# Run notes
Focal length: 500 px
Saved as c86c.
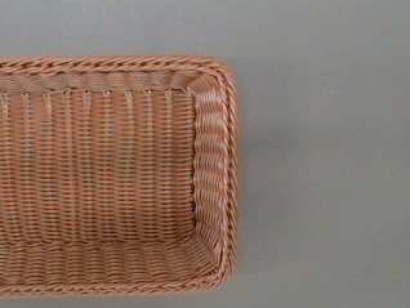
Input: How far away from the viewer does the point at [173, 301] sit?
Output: around 599 millimetres
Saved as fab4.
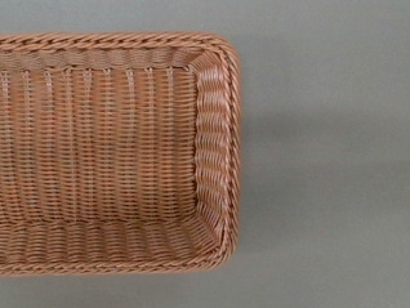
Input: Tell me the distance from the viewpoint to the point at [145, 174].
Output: around 553 millimetres
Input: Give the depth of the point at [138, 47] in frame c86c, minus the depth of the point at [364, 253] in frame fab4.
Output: -101 millimetres
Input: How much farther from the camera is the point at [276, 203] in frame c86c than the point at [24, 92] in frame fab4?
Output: 82 millimetres
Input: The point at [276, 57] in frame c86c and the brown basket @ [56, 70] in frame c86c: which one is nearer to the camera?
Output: the brown basket @ [56, 70] in frame c86c
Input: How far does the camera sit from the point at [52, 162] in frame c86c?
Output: around 531 millimetres
